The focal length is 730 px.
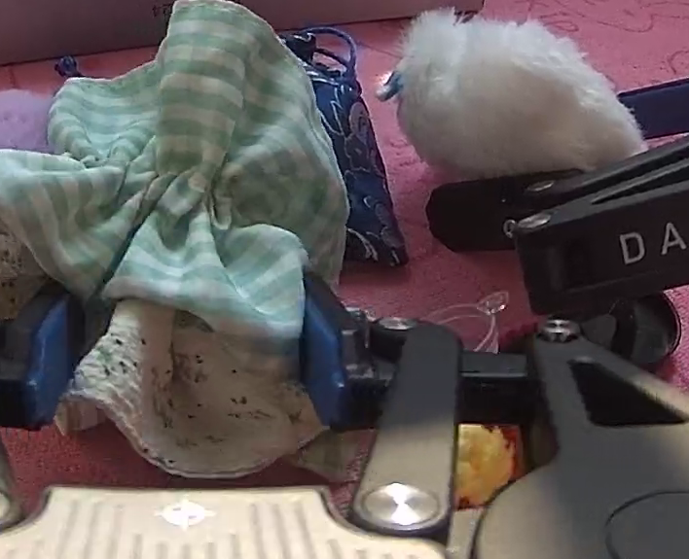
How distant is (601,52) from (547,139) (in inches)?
7.42

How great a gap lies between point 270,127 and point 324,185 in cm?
1.7

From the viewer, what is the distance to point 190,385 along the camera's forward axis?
0.134 meters

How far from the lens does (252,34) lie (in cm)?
15.6

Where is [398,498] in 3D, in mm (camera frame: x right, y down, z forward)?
(6, 22, 72)

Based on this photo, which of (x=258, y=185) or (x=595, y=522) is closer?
(x=595, y=522)

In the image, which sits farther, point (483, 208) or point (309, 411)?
point (483, 208)

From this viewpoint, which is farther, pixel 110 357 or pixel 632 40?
pixel 632 40

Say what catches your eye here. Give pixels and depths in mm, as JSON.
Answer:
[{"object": "green checked pouch", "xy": [189, 178], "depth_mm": 141}]

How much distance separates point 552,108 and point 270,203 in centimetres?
7.3

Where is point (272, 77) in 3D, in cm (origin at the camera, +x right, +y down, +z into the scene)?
(-1.6, -4.5, 15.8)

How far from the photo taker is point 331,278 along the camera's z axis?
0.165 metres

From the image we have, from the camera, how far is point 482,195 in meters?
0.191

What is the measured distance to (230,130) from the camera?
0.147 m

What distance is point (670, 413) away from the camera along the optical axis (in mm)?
85

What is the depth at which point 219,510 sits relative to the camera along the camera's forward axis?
66 millimetres

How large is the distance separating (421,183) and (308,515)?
178 mm

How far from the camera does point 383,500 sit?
0.071 metres
